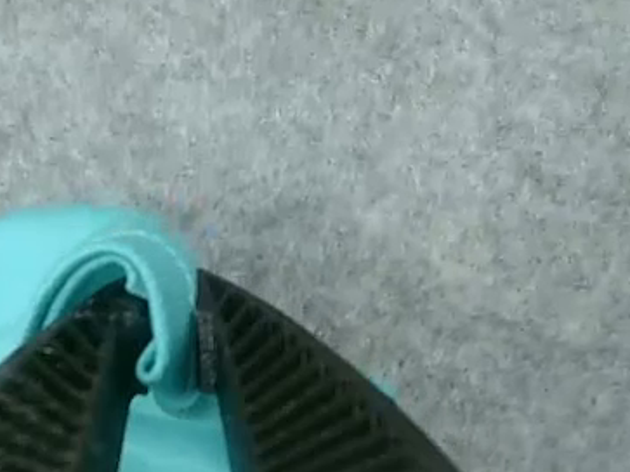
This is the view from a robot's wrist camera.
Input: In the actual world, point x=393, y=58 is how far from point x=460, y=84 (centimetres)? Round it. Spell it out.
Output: Two centimetres
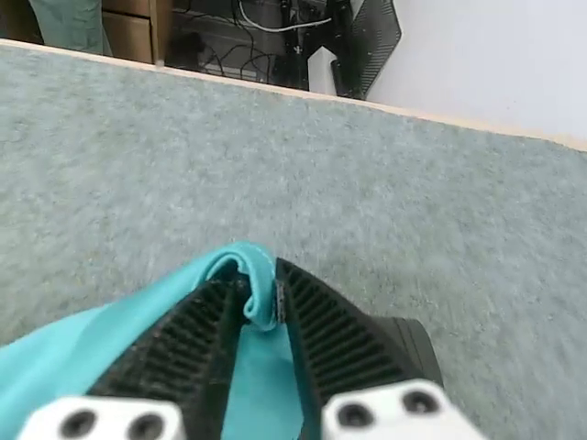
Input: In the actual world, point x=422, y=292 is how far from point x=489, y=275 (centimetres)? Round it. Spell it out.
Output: Seven centimetres
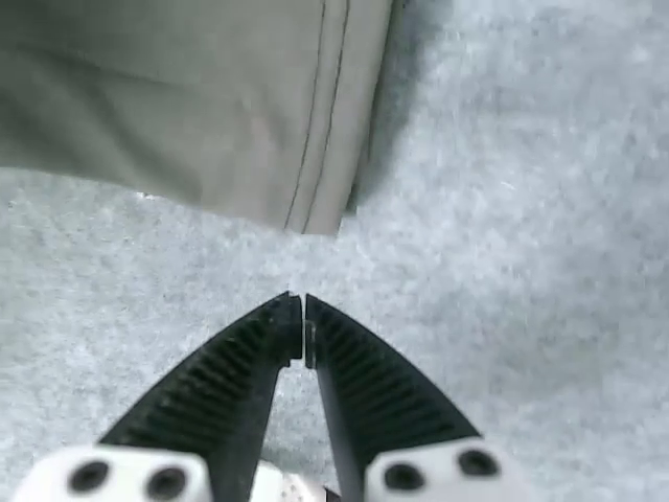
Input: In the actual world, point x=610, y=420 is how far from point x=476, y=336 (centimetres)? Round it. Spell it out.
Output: Nine centimetres
